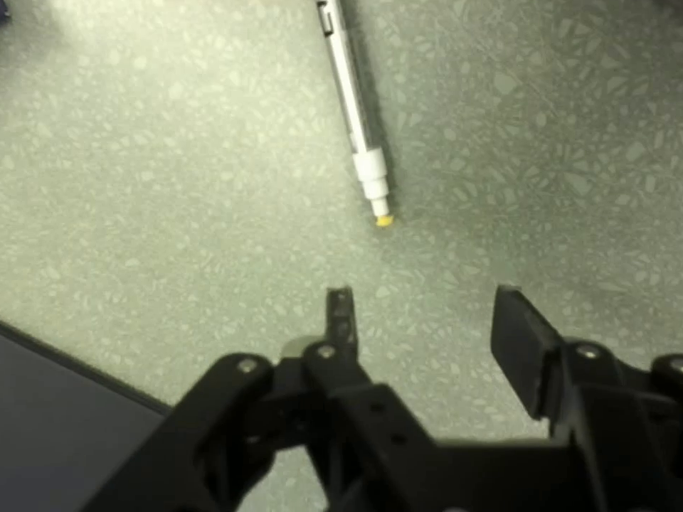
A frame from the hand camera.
(1) In this picture, how far from the camera is the pen @ (352, 99)? Use a full sentence.
Solution: The pen @ (352, 99) has a depth from the camera of 0.183 m.
(2) What is the Euclidean distance between the spot at pixel (100, 430) and the pen @ (352, 99)? Use a full sentence.
Solution: The pen @ (352, 99) lies at a distance from the spot at pixel (100, 430) of about 0.215 m.
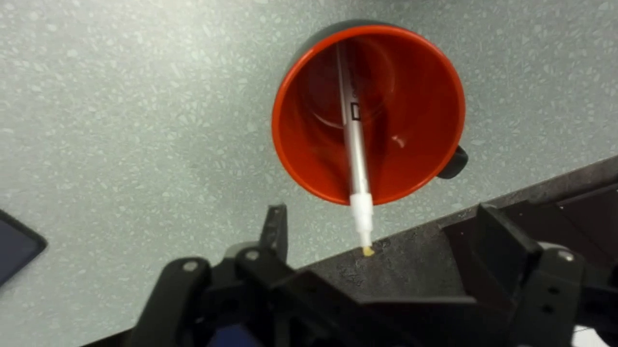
(3) In this picture, how far from the camera is the mug @ (424, 120)? Use a full sentence.
Solution: The mug @ (424, 120) has a depth from the camera of 0.195 m.
(4) What is the Euclidean distance between the spot at pixel (337, 243) and the mug @ (424, 120)? Use a full sentence.
Solution: The mug @ (424, 120) lies at a distance from the spot at pixel (337, 243) of about 0.153 m.
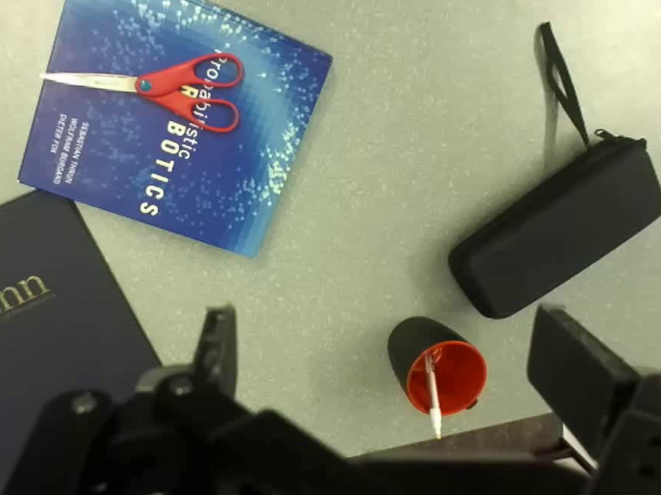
(5) In this picture, how far from the camera is the pen @ (434, 393)? Use a full sentence.
Solution: The pen @ (434, 393) has a depth from the camera of 0.614 m.
(6) What is the Euclidean distance between the mug @ (462, 375) and the pen @ (434, 393)? Use a full sentence.
Solution: The pen @ (434, 393) lies at a distance from the mug @ (462, 375) of about 0.048 m.
